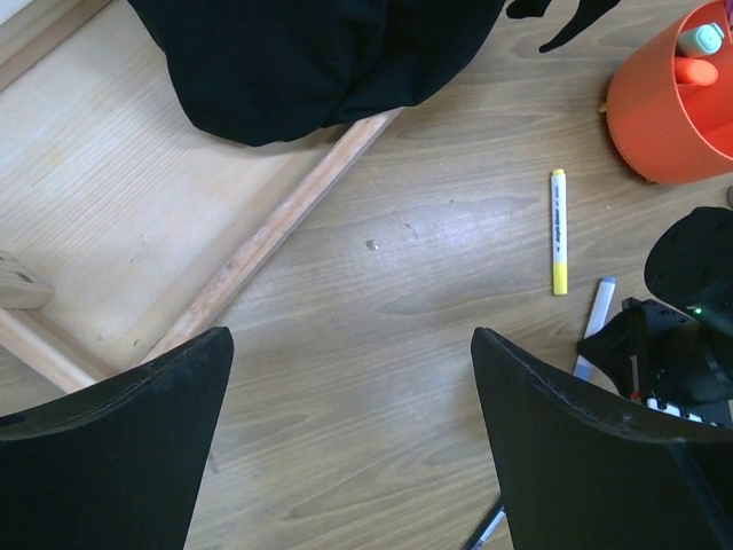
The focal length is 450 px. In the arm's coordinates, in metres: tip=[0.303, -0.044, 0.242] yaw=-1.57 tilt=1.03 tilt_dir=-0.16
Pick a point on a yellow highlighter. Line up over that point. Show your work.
Yellow highlighter: at (558, 229)
Where the gripper would land: (290, 339)
Offset right in the image ≈ 0.252 m
Offset up in the image ≈ 0.103 m
Image right, in the arm's axes = (cos(yaw), sin(yaw)) = (cos(-1.57), sin(-1.57)) = (0.001, -1.000)
Image up, in the arm's axes = (-sin(yaw), cos(yaw)) = (1.000, 0.001)
Move = offset right × image right + offset up × image up = 0.252 × (0.001, -1.000) + 0.103 × (1.000, 0.001) = (0.103, -0.252) m
New position = tip + move = (0.303, -0.044) + (0.103, -0.252) = (0.406, -0.296) m
Distance to move = √(0.103² + (-0.252)²) = 0.272 m
Already lined up (within 0.02 m)? 0.272 ≥ 0.02, so no
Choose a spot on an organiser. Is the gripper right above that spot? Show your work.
Organiser: at (670, 109)
Where the gripper would land: (290, 339)
Offset right in the image ≈ 0.308 m
Offset up in the image ≈ 0.192 m
Image right, in the arm's axes = (cos(yaw), sin(yaw)) = (cos(-1.57), sin(-1.57)) = (0.001, -1.000)
Image up, in the arm's axes = (-sin(yaw), cos(yaw)) = (1.000, 0.001)
Move = offset right × image right + offset up × image up = 0.308 × (0.001, -1.000) + 0.192 × (1.000, 0.001) = (0.192, -0.308) m
New position = tip + move = (0.303, -0.044) + (0.192, -0.308) = (0.495, -0.352) m
Distance to move = √(0.192² + (-0.308)²) = 0.363 m
Lined up (within 0.02 m)? 0.363 ≥ 0.02, so no
